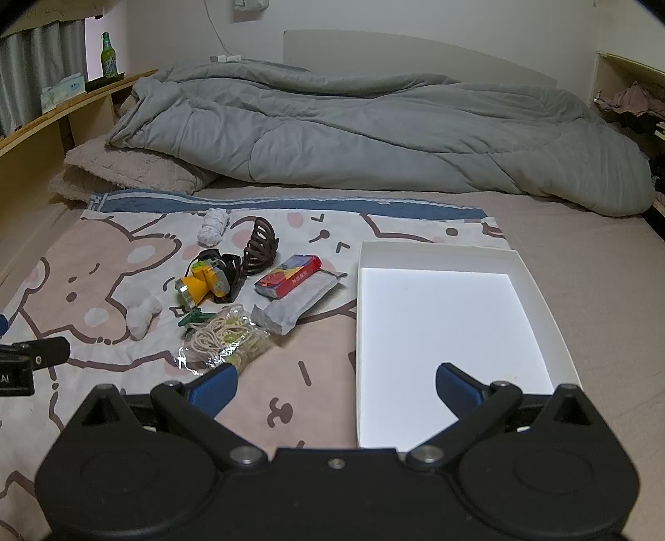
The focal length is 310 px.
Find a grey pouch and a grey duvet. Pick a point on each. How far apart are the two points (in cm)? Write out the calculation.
Grey pouch: at (282, 312), depth ≈ 40.6 cm
Grey duvet: at (250, 121), depth ≈ 70.0 cm
Difference across the image ≈ 49.4 cm
Depth difference = 70.0 - 40.6 = 29.4 cm
Total distance = √(difference across the image² + depth difference²) = √(49.4² + 29.4²) = 57.5 cm
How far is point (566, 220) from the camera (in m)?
0.68
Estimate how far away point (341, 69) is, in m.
0.97
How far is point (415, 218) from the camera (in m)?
0.61
